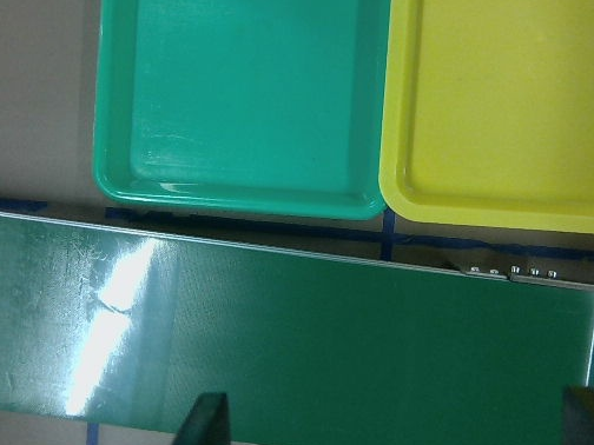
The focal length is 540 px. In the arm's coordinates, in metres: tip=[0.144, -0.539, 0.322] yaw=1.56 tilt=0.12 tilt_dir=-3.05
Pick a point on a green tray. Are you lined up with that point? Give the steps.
Green tray: at (245, 28)
Spot straight below the gripper: (373, 289)
Gap right in the picture ≈ -0.104 m
Gap up in the picture ≈ 0.222 m
Picture right, in the arm's axes = (cos(yaw), sin(yaw)) = (cos(1.56), sin(1.56)) = (0.011, 1.000)
Picture up, in the arm's axes = (-sin(yaw), cos(yaw)) = (-1.000, 0.011)
Move = gap right · picture right + gap up · picture up = -0.104 · (0.011, 1.000) + 0.222 · (-1.000, 0.011) = (-0.223, -0.102) m
Goal = tip + move = (0.144, -0.539) + (-0.223, -0.102) = (-0.079, -0.641) m
Length of the move = √((-0.223)² + (-0.102)²) = 0.245 m
Lined up (within 0.02 m)? 0.245 ≥ 0.02, so no
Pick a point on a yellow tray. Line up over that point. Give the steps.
Yellow tray: at (549, 45)
Spot straight below the gripper: (373, 289)
Gap right in the picture ≈ 0.160 m
Gap up in the picture ≈ 0.202 m
Picture right, in the arm's axes = (cos(yaw), sin(yaw)) = (cos(1.56), sin(1.56)) = (0.011, 1.000)
Picture up, in the arm's axes = (-sin(yaw), cos(yaw)) = (-1.000, 0.011)
Move = gap right · picture right + gap up · picture up = 0.160 · (0.011, 1.000) + 0.202 · (-1.000, 0.011) = (-0.200, 0.162) m
Goal = tip + move = (0.144, -0.539) + (-0.200, 0.162) = (-0.056, -0.377) m
Length of the move = √((-0.200)² + 0.162²) = 0.257 m
Lined up before moving (within 0.02 m)? 0.257 ≥ 0.02, so no
